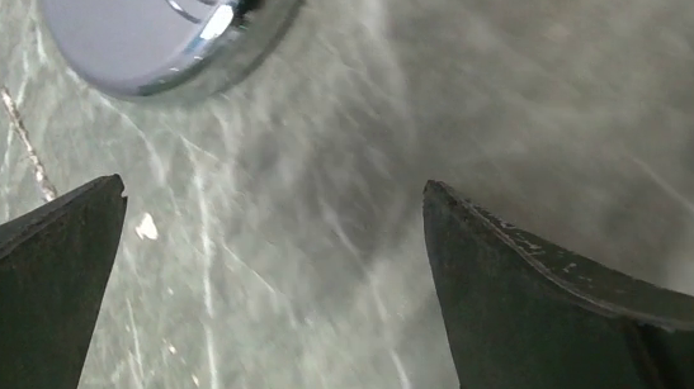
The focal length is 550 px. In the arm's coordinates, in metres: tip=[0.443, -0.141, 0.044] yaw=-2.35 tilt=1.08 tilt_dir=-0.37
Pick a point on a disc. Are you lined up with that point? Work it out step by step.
Disc: pixel (147, 51)
Spot straight below the gripper: (331, 183)
Gap right in the picture: about -0.063 m
Gap up in the picture: about 0.046 m
Picture right, in the arm's axes = (cos(yaw), sin(yaw)) = (cos(-2.35), sin(-2.35)) = (-0.703, -0.711)
Picture up, in the arm's axes = (-sin(yaw), cos(yaw)) = (0.711, -0.703)
Move = gap right * picture right + gap up * picture up = -0.063 * (-0.703, -0.711) + 0.046 * (0.711, -0.703) = (0.077, 0.012) m
Goal = tip + move = (0.443, -0.141) + (0.077, 0.012) = (0.520, -0.129) m
Distance to move = sqrt(0.077^2 + 0.012^2) = 0.078 m
Lined up (within 0.02 m)? 0.078 >= 0.02, so no
